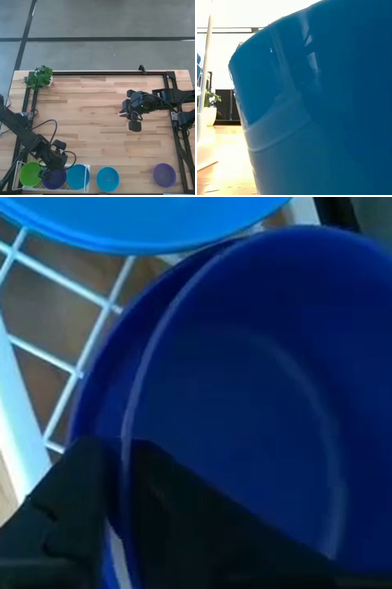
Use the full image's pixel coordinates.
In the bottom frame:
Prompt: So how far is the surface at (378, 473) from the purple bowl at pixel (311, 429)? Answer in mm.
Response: Around 21mm.

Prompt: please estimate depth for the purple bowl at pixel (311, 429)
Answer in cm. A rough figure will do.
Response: Around 17cm.

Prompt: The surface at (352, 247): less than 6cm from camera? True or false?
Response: False.

